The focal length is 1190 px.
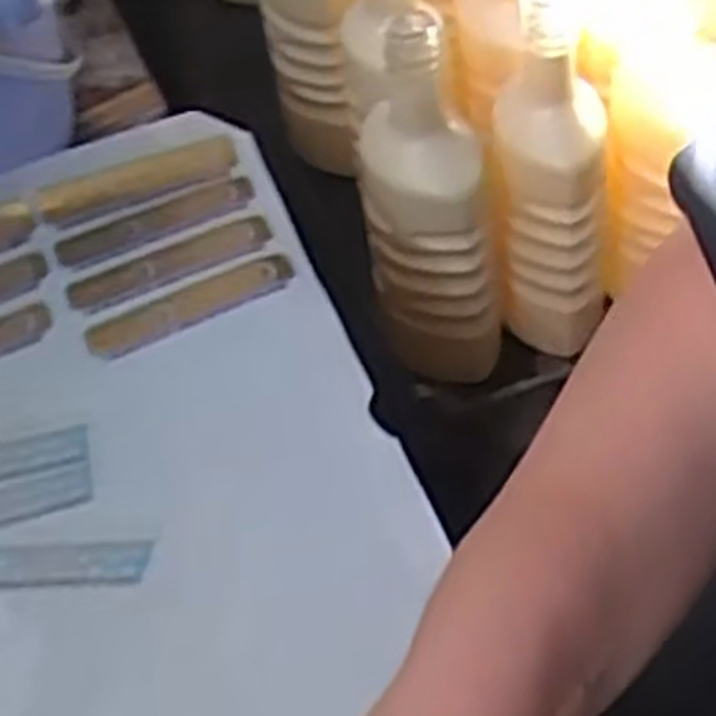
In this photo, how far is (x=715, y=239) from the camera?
1.216ft

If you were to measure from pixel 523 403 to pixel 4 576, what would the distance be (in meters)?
0.420

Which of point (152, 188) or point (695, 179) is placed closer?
point (695, 179)

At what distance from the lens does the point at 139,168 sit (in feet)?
1.894

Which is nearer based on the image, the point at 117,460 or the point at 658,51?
the point at 117,460

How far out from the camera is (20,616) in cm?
45.7

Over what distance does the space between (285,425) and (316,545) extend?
0.055 metres

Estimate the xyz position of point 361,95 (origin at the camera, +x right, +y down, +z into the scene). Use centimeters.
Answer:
(0.4, -18.0, 82.3)

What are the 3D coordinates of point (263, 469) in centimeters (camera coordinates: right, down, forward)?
(-3.6, 4.4, 48.1)

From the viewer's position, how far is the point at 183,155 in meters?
0.579

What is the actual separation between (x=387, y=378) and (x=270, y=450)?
0.318 metres

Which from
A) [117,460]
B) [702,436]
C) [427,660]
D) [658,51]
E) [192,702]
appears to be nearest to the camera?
[427,660]

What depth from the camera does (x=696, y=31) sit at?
0.758m

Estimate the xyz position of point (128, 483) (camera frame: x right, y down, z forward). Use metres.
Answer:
(-0.087, 0.049, 0.484)

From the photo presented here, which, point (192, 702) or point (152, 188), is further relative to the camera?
point (152, 188)

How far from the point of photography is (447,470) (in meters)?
0.843

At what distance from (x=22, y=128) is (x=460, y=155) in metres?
0.234

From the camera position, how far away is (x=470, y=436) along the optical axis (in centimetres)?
82.1

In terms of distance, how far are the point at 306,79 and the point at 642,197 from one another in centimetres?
28.2

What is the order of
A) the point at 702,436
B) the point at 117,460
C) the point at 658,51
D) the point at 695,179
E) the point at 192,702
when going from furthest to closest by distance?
1. the point at 658,51
2. the point at 117,460
3. the point at 192,702
4. the point at 695,179
5. the point at 702,436

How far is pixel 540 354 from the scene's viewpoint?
82.1 cm

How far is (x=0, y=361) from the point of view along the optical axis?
53.5cm

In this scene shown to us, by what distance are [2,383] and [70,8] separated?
251mm
